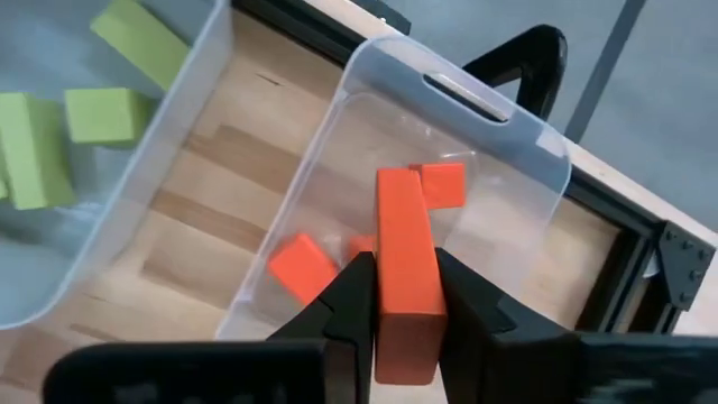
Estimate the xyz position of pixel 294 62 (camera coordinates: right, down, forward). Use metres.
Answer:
(-0.049, -0.096, 0.246)

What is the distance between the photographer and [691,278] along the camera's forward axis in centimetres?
31.2

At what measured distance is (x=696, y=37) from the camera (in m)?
1.314

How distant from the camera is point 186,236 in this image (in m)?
0.242

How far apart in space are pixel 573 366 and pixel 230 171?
0.782 ft

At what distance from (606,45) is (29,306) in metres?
1.553

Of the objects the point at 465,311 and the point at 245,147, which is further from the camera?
the point at 245,147

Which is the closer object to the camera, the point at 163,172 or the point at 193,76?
the point at 193,76

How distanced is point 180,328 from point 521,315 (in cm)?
24.5

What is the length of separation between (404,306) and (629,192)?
0.318m

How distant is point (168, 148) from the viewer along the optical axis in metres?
0.212

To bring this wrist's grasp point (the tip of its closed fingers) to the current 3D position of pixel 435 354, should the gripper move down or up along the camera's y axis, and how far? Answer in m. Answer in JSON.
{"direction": "down", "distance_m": 0.017}

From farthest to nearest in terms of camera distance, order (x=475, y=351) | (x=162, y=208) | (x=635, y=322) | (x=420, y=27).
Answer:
(x=420, y=27) > (x=635, y=322) > (x=162, y=208) > (x=475, y=351)

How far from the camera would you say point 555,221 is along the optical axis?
305 millimetres

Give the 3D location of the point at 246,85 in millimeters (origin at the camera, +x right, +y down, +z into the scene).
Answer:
(-80, -78, 240)

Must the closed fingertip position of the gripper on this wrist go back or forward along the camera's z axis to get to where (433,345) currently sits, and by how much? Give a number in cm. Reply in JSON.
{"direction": "back", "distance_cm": 2.6}

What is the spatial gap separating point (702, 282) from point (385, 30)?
382 mm

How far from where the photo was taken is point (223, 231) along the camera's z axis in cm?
24.7

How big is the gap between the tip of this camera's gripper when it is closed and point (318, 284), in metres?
0.127

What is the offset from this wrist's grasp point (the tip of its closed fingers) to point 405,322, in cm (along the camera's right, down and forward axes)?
(-0.2, 0.8, -2.9)

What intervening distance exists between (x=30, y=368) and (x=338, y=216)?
215 mm

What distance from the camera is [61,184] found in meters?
0.202

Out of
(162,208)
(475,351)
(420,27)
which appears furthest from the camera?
(420,27)

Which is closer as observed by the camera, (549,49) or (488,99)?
(488,99)

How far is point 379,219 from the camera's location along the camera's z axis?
10.8 centimetres

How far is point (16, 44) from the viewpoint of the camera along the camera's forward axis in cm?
20.7

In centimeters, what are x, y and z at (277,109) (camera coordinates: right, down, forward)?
(-6.0, -6.4, 24.6)
